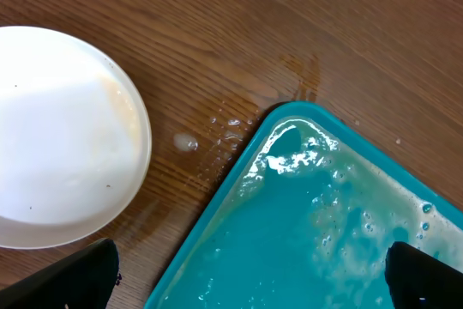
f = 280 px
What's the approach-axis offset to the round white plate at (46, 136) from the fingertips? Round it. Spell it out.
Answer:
seventeen centimetres
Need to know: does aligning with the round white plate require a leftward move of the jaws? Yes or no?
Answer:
yes
